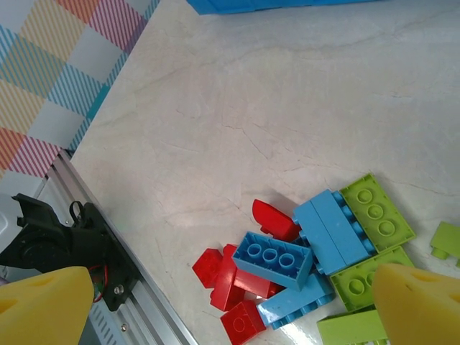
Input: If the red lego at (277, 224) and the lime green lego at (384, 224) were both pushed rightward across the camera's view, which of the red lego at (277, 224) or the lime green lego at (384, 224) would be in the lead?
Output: the lime green lego
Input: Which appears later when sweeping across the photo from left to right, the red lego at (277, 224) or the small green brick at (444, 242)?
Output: the small green brick
